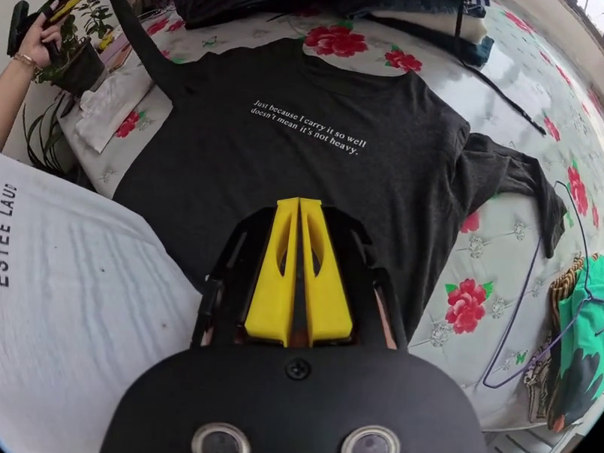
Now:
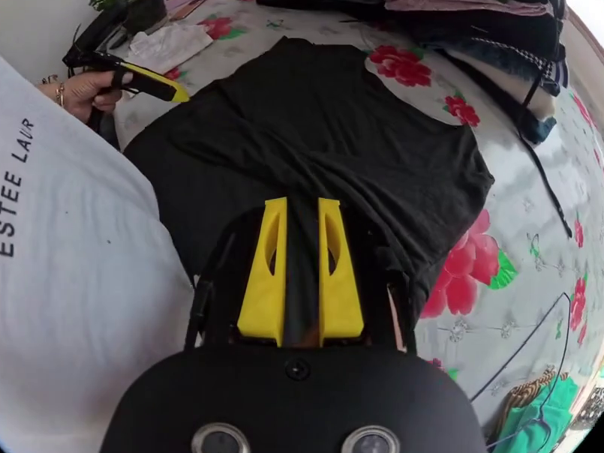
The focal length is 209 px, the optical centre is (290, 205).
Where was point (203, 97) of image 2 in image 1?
[168, 127]
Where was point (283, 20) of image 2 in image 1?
[216, 36]
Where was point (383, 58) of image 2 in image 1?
[317, 40]
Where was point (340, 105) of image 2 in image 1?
[294, 92]
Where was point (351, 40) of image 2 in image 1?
[284, 34]
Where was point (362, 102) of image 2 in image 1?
[312, 83]
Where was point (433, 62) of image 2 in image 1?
[363, 28]
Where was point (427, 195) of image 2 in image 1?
[398, 140]
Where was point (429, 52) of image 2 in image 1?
[357, 21]
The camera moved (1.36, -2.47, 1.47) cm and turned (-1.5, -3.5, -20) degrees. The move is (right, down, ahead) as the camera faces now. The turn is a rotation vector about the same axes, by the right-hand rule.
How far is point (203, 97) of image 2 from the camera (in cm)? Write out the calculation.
Match in image 1: (168, 127)
Lens distortion: too large to triangulate
Depth: about 32.8 cm
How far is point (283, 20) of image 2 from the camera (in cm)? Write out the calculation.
Match in image 1: (216, 36)
Lens distortion: too large to triangulate
Depth: about 40.1 cm
